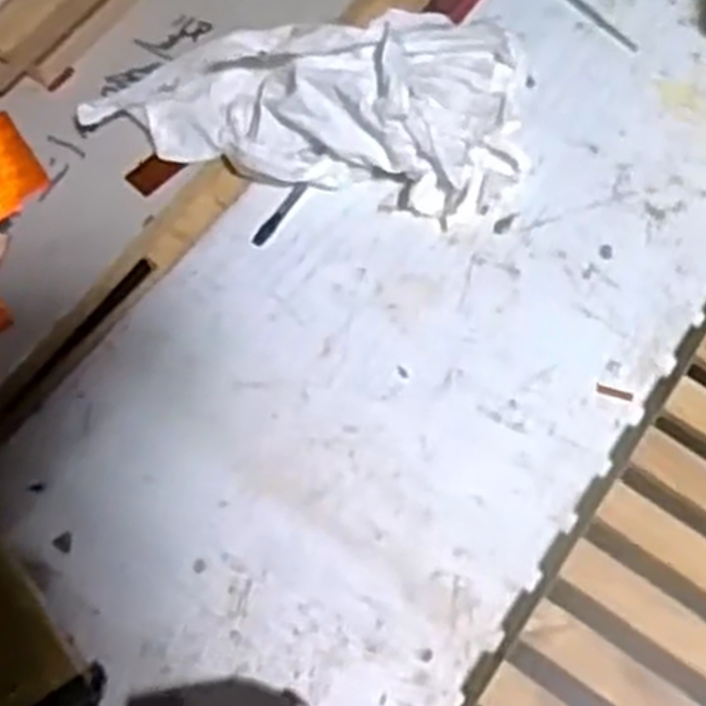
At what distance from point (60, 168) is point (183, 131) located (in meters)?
0.065

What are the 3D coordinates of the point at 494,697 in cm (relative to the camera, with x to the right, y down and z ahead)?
(5.8, 14.0, 45.3)

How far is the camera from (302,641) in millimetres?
485

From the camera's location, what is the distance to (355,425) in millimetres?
517

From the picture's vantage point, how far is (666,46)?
0.598 metres

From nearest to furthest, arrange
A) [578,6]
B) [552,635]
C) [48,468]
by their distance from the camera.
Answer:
[552,635] → [48,468] → [578,6]

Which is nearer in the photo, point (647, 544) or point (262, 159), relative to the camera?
point (647, 544)

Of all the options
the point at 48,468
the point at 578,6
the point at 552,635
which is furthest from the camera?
the point at 578,6

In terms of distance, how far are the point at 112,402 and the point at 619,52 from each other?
335 millimetres

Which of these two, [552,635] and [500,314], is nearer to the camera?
[552,635]

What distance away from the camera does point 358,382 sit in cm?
52.6

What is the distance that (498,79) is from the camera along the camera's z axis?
0.532m

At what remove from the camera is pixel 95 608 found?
0.490 m

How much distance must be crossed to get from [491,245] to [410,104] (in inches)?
3.49

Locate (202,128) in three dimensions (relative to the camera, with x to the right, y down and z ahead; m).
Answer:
(-0.075, -0.113, 0.545)

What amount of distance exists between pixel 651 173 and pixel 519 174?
73 millimetres

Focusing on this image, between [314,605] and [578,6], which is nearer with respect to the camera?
[314,605]

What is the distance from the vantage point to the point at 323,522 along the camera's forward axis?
0.502 meters

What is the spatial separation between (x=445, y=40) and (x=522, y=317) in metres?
0.144

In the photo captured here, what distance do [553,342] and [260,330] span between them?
145mm

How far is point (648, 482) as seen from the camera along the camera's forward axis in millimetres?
487

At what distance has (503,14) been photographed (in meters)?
0.605

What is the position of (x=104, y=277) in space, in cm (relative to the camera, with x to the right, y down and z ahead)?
(-12.2, -3.8, 54.2)
